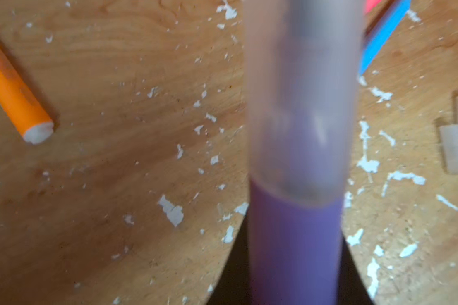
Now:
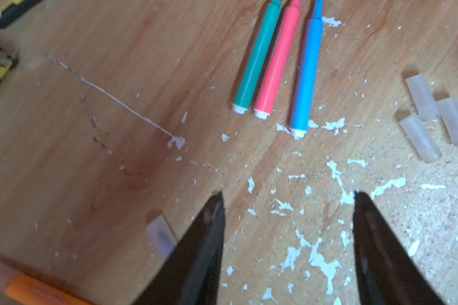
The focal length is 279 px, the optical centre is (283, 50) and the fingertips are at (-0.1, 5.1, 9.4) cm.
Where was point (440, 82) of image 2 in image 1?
out of view
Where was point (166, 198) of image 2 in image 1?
[188, 51]
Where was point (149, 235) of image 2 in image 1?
[147, 72]
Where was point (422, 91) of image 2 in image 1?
out of view
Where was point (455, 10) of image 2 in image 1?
out of view
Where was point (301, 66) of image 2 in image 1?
[374, 29]
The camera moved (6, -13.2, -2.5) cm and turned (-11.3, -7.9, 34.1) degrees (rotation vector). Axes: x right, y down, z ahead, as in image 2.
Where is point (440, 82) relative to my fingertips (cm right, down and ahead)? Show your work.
Same point in image 1: out of view, so can't triangulate
Estimated depth ~ 24.3 cm
Right of the camera = (x - centre x) * depth / focal length = (440 - 283) * 24.3 / 279 = 13.7 cm
Down from the camera = (y - centre y) * depth / focal length = (82 - 50) * 24.3 / 279 = 2.8 cm
Offset = (right, down, depth) - fingertips = (13.7, 2.8, 24.3) - (-0.1, 5.1, 9.4) = (13.8, -2.3, 14.9) cm
Would closing now pinch that exact spot? no
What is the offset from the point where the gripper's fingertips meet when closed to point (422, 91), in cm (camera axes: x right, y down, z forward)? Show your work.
Same point in image 1: out of view, so can't triangulate
Estimated depth ~ 23.2 cm
Right of the camera = (x - centre x) * depth / focal length = (422 - 283) * 23.2 / 279 = 11.6 cm
Down from the camera = (y - centre y) * depth / focal length = (91 - 50) * 23.2 / 279 = 3.4 cm
Offset = (right, down, depth) - fingertips = (11.6, 3.4, 23.2) - (-0.1, 5.1, 9.4) = (11.7, -1.7, 13.8) cm
Would closing now pinch that exact spot? no
